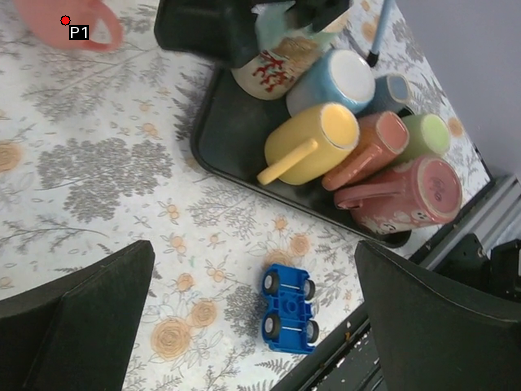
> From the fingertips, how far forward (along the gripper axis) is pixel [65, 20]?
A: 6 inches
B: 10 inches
B
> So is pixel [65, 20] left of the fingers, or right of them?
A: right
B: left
B
